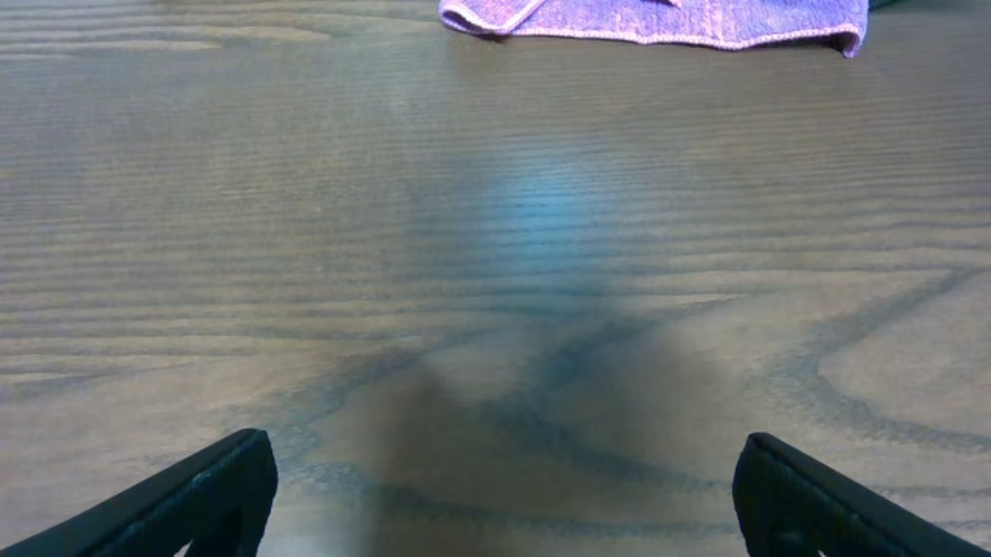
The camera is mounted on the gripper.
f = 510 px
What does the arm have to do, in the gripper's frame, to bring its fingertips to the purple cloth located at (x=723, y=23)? The purple cloth located at (x=723, y=23) is 12.8 cm to the right, 7.8 cm up and 24.8 cm forward.
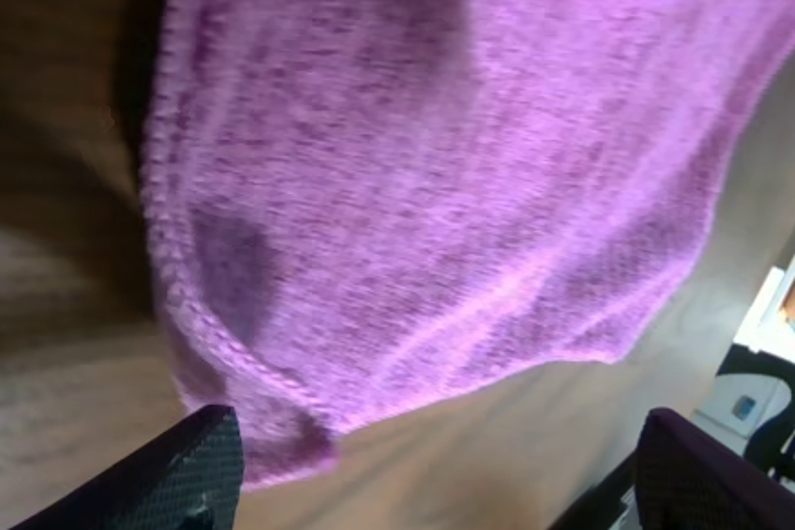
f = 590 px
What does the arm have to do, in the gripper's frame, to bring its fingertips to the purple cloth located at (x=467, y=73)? The purple cloth located at (x=467, y=73) is 0.9 cm to the right, 4.4 cm up and 7.1 cm forward.
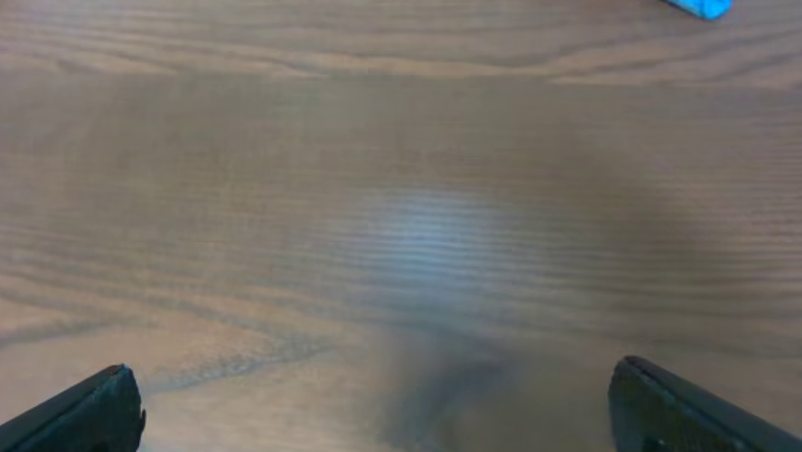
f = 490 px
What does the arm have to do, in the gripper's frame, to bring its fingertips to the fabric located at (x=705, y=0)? The fabric located at (x=705, y=0) is 22.0 cm to the right, 7.3 cm up and 27.3 cm forward.
